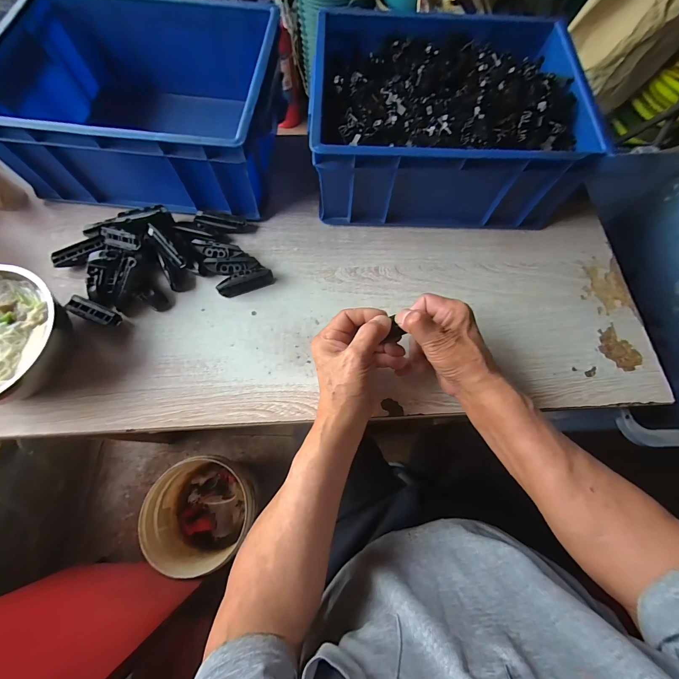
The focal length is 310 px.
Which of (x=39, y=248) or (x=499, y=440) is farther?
(x=39, y=248)

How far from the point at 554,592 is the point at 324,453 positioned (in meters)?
0.218

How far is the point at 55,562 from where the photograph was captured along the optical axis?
3.033ft

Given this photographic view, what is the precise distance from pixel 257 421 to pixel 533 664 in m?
0.298

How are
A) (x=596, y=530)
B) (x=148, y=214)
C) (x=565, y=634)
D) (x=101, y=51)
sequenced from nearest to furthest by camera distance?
(x=565, y=634) → (x=596, y=530) → (x=148, y=214) → (x=101, y=51)

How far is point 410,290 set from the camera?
0.423m

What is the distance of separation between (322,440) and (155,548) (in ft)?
2.452

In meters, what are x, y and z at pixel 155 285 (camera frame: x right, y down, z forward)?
(-0.237, -0.070, 0.406)

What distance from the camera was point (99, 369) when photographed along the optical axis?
0.380 metres

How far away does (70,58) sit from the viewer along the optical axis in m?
0.469

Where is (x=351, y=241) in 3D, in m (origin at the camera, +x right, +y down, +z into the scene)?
(0.017, -0.142, 0.451)

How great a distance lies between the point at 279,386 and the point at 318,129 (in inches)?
11.53

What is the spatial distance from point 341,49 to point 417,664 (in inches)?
26.89

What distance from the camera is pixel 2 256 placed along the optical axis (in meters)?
0.443

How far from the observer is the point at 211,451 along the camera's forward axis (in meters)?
1.057

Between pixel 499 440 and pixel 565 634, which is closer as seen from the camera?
pixel 565 634

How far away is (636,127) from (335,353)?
1.751 metres

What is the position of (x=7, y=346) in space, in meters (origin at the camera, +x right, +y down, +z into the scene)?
(-0.351, 0.007, 0.335)

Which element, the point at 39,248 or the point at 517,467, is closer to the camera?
the point at 517,467

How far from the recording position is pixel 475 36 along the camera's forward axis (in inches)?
16.13

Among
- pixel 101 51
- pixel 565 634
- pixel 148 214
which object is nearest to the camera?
pixel 565 634

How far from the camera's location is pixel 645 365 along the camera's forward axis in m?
0.392

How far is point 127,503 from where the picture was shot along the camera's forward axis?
98.4 centimetres
